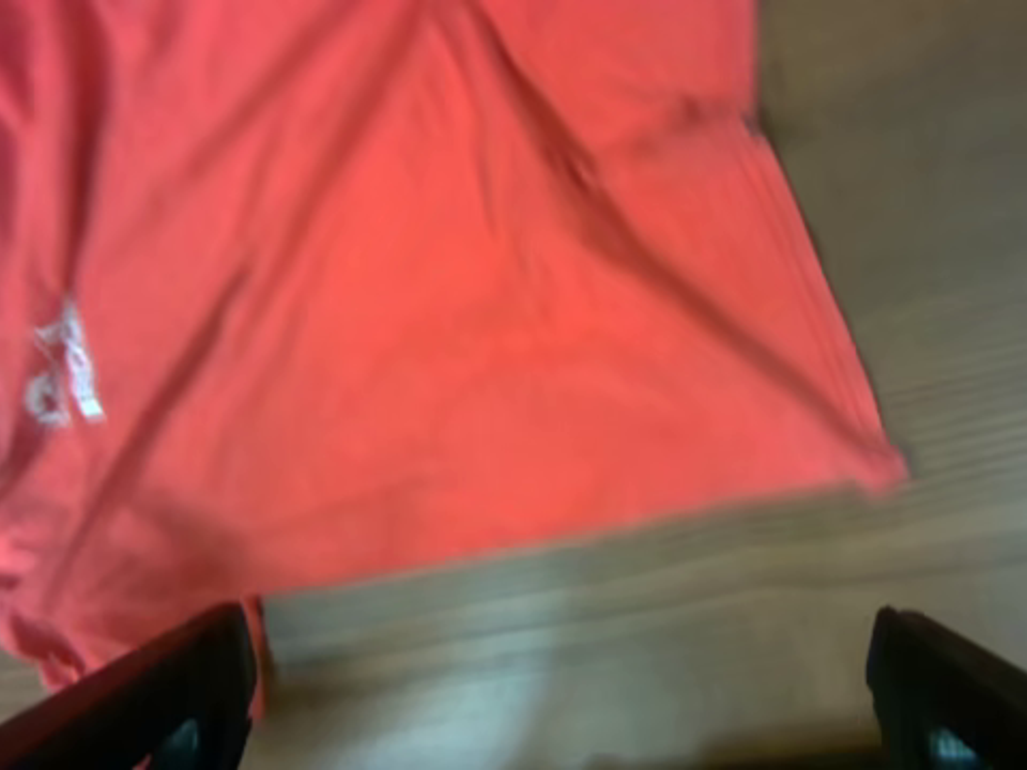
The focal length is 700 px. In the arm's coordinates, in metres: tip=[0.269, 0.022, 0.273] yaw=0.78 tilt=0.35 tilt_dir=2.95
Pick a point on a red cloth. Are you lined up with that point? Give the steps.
Red cloth: pixel (375, 302)
Going straight down, the gripper lands at: (685, 373)
Gap right in the picture ≈ -0.181 m
Gap up in the picture ≈ 0.037 m
Picture right, in the arm's axes = (cos(yaw), sin(yaw)) = (cos(0.78), sin(0.78)) = (0.711, 0.703)
Picture up, in the arm's axes = (-sin(yaw), cos(yaw)) = (-0.703, 0.711)
Move = gap right · picture right + gap up · picture up = -0.181 · (0.711, 0.703) + 0.037 · (-0.703, 0.711) = (-0.155, -0.101) m
Goal = tip + move = (0.269, 0.022) + (-0.155, -0.101) = (0.114, -0.079) m
Length of the move = √((-0.155)² + (-0.101)²) = 0.185 m
Lined up (within 0.02 m)? 0.185 ≥ 0.02, so no
